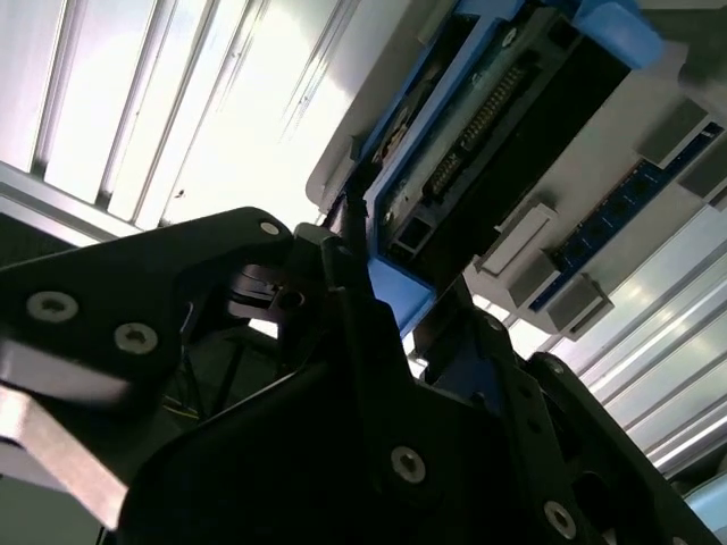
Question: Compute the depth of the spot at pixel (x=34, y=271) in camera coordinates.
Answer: 68 mm.

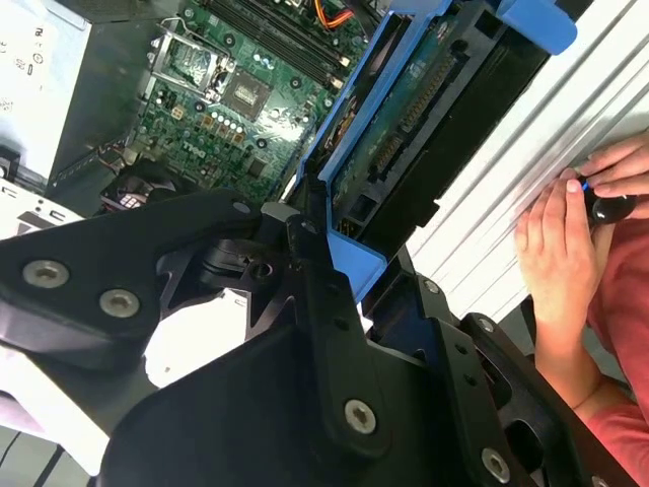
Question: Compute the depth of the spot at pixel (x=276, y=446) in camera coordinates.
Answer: 61 mm.

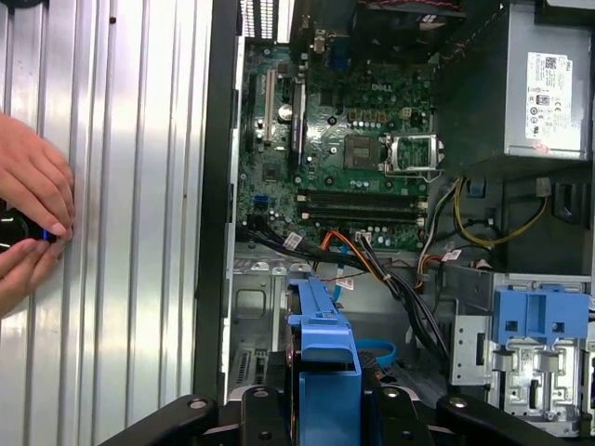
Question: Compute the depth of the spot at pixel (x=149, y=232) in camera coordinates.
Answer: 457 mm.

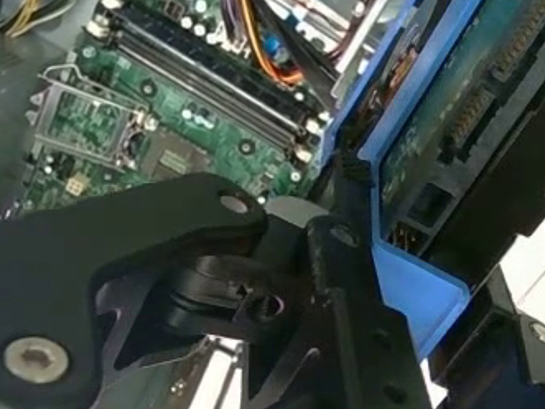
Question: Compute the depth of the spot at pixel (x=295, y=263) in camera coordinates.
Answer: 115 mm.

